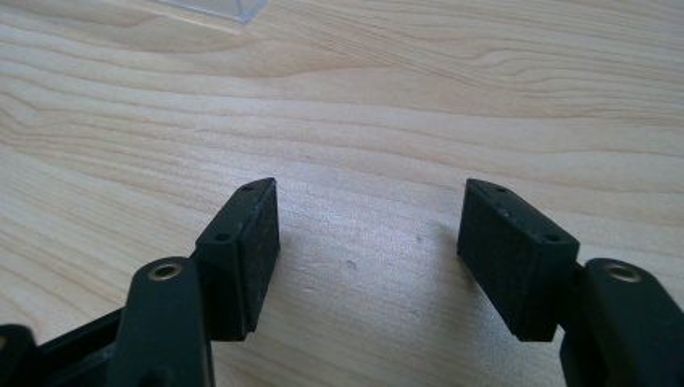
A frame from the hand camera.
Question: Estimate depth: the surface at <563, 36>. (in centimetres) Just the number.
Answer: 15.5

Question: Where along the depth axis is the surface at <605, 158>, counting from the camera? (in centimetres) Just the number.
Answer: 12.3

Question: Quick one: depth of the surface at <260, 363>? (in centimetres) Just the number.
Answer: 9.0

